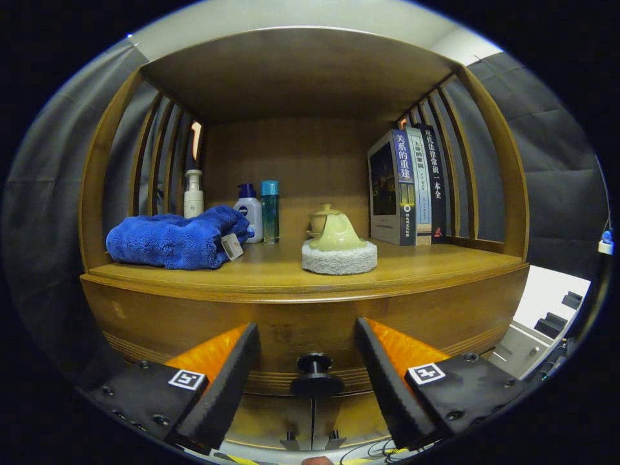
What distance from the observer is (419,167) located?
1.095 ft

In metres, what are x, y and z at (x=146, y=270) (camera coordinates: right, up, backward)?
(-0.179, -0.046, -0.177)

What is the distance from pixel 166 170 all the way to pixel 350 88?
0.428 meters

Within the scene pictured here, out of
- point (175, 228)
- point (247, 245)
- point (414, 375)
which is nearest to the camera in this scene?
point (414, 375)

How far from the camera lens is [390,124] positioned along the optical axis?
508 millimetres

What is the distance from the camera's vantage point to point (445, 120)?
296 millimetres

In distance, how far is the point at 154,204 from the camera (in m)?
0.297

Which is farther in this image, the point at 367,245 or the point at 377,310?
the point at 367,245

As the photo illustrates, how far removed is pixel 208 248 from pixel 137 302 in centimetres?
10.1

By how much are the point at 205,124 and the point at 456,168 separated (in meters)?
0.616

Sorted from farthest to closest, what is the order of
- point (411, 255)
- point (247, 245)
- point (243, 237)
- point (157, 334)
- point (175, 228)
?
point (247, 245)
point (243, 237)
point (411, 255)
point (175, 228)
point (157, 334)

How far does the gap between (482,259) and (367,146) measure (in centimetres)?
44.1

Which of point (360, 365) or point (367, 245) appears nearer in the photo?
point (360, 365)

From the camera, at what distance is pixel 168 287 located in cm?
14.7

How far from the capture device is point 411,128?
0.328 meters

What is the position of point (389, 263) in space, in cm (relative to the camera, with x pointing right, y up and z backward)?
(9.0, -3.9, -22.4)

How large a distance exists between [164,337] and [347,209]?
484 mm

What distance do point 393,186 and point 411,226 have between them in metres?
0.091

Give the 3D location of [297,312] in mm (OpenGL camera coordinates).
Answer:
(-9, -68, -147)

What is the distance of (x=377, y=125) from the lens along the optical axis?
509 mm

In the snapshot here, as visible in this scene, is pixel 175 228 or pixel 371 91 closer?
pixel 175 228

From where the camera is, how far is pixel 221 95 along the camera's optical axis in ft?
1.120

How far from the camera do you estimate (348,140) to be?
0.511 m
